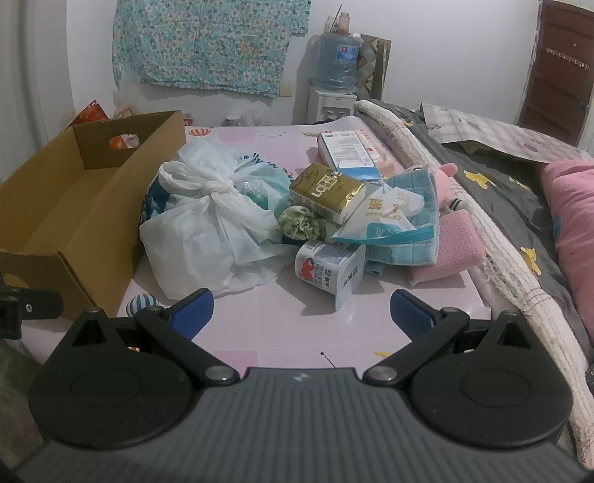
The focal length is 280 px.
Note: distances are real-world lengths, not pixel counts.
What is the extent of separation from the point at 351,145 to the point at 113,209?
39.2 cm

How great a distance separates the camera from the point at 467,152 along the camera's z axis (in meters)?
0.63

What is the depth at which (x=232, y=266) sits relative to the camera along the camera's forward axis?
12.12 inches

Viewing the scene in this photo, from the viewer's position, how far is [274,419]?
41 mm

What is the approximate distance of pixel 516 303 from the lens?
0.27 m

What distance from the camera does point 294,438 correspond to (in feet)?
0.12

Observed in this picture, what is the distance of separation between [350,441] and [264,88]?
1.95 metres

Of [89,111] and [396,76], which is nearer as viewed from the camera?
[89,111]

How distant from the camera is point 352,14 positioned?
4.620 ft

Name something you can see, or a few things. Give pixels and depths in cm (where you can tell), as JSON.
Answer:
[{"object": "green scrunchie", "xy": [301, 223], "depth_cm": 31.3}, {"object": "blue towel", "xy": [428, 218]}, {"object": "pink cloth", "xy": [449, 249], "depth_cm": 31.5}, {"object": "pink pillow", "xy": [572, 208]}, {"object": "water dispenser", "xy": [334, 82]}, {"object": "knotted white plastic bag", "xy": [208, 230], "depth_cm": 29.3}]

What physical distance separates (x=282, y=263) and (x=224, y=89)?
175.3 centimetres

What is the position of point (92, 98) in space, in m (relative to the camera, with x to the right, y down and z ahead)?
(-1.387, -0.873, 1.332)

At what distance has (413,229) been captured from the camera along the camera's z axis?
290 mm

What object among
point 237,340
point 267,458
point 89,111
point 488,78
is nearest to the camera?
point 267,458

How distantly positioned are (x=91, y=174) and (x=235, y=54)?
1.43m

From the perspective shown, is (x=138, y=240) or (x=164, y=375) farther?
(x=138, y=240)

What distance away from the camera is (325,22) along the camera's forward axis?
1.46 meters

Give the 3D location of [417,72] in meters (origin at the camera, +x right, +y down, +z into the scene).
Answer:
(0.832, -1.115, 1.651)
